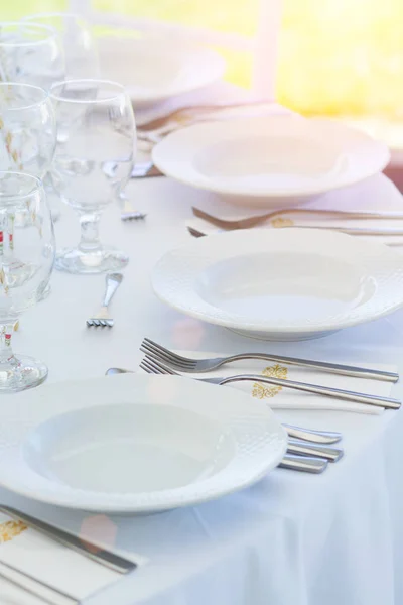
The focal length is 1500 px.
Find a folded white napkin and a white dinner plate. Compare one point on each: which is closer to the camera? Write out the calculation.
Folded white napkin: pixel (297, 375), depth ≈ 113.8 cm
White dinner plate: pixel (269, 157), depth ≈ 164.9 cm
Depths: 113.8 < 164.9
Closer: folded white napkin
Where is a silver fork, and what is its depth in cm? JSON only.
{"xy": [295, 385], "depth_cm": 110.3}
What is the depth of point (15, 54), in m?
1.542
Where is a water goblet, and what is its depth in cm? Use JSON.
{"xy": [91, 164], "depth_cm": 131.9}
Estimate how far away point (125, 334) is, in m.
1.215
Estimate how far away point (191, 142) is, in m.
1.629
